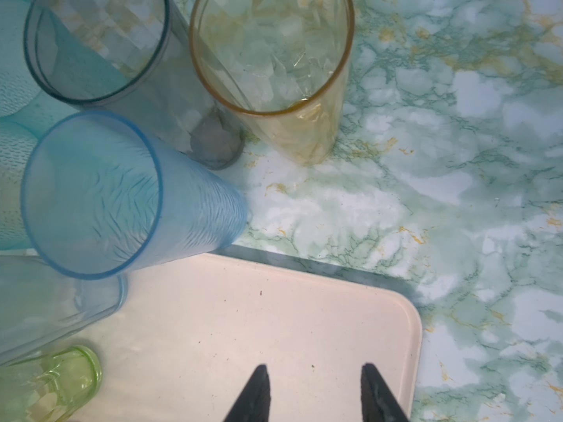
Operator: Measured only along the gripper's pointing direction, how far away from the fingertips is the cream tray located at (243,326)?
(A) 5.3 inches (B) 3.1 inches
Robot: (A)
Operator: What direction, left or right, puts the gripper in line with the cream tray located at (243,326)?
(A) left (B) right
Robot: (A)
